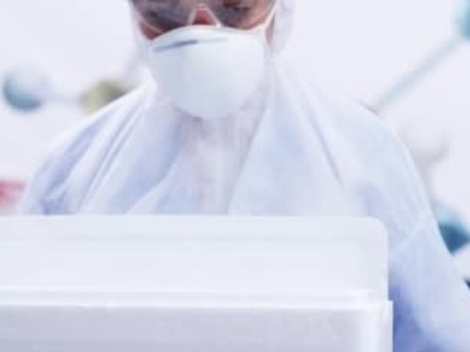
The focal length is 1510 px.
| the white n95 respirator mask breadth (m) | 0.14 |
| the white n95 respirator mask depth (m) | 1.75 |
